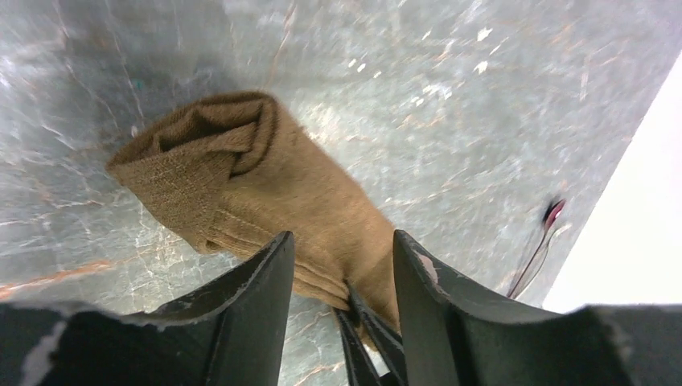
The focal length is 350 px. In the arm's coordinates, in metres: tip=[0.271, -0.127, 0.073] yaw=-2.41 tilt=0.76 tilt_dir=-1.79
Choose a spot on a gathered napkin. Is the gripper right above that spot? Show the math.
Gathered napkin: pixel (228, 174)
Spot straight below the gripper: (287, 197)
Offset right in the picture ~ -0.030 m
Offset up in the picture ~ 0.025 m
Picture right, in the arm's axes = (cos(yaw), sin(yaw)) = (cos(-2.41), sin(-2.41)) = (-0.744, -0.668)
Picture up, in the arm's axes = (-sin(yaw), cos(yaw)) = (0.668, -0.744)
Move = offset right * picture right + offset up * picture up = -0.030 * (-0.744, -0.668) + 0.025 * (0.668, -0.744) = (0.039, 0.001) m
New position = tip + move = (0.271, -0.127) + (0.039, 0.001) = (0.310, -0.126) m
Length of the move = sqrt(0.039**2 + 0.001**2) = 0.039 m
Lined up (within 0.02 m)? 0.039 >= 0.02, so no
